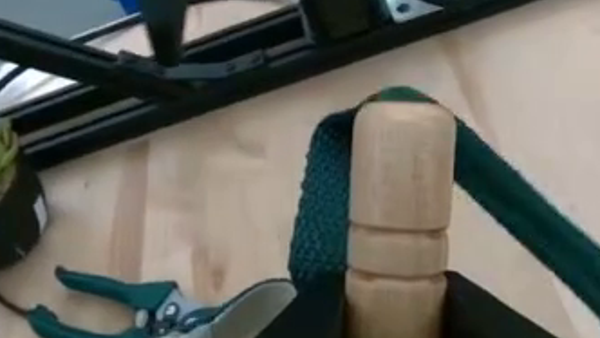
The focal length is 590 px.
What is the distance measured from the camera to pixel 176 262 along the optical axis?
14.91 inches

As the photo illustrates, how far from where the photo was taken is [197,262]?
0.372 meters

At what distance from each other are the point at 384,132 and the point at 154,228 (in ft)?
1.114

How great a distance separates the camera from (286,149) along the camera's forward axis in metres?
0.412

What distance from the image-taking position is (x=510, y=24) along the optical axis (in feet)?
1.373

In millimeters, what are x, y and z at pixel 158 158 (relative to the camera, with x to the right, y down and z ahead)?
(-108, -8, 451)

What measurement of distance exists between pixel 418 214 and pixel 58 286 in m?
0.367

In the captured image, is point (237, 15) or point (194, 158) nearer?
point (194, 158)

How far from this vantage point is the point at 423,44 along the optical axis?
43.5 cm

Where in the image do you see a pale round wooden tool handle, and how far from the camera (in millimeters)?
(396, 253), 87 millimeters

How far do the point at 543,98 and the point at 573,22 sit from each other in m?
0.075

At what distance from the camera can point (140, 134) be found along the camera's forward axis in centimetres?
47.5

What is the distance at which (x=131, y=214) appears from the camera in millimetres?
421

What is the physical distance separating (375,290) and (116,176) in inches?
15.64

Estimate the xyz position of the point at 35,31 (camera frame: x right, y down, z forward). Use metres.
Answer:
(-0.184, -0.095, 0.417)

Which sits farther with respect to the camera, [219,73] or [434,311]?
[219,73]

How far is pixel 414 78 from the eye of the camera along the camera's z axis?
0.416 m

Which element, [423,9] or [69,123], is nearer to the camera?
[423,9]
